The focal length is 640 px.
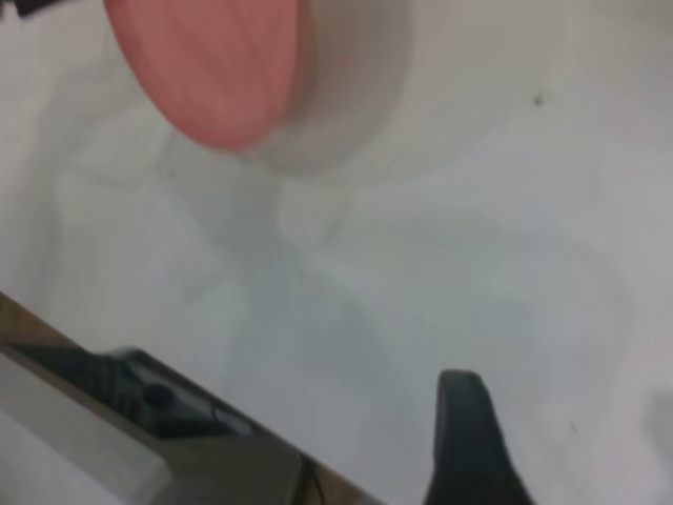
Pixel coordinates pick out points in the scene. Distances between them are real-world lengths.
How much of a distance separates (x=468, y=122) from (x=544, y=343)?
13.9 centimetres

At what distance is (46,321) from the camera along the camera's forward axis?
58.1 cm

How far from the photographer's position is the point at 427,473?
1.183ft

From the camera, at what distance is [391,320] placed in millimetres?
391

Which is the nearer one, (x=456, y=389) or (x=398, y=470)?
(x=456, y=389)

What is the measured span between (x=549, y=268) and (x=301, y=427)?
184mm

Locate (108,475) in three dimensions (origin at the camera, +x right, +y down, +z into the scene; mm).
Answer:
(-364, 356, 1057)

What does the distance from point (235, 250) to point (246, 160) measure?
0.229 ft

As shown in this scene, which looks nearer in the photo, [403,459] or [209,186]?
[403,459]

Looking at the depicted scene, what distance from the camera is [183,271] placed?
49.8cm

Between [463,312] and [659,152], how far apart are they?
0.13 metres

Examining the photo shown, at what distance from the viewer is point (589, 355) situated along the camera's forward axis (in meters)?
0.33

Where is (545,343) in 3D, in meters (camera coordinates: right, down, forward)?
(0.113, 0.045, 0.339)

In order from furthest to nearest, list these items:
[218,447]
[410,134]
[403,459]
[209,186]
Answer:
[218,447], [209,186], [410,134], [403,459]

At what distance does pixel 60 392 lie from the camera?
1.24 meters

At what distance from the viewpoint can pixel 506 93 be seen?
1.241ft

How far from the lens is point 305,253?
0.44 metres

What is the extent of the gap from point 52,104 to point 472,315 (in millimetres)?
488

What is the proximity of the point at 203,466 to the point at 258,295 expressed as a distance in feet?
2.53

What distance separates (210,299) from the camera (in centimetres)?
47.7

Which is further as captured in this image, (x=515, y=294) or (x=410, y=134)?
(x=410, y=134)

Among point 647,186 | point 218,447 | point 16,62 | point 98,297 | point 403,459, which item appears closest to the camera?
point 647,186

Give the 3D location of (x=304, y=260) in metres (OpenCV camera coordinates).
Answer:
(-0.018, 0.002, 0.436)
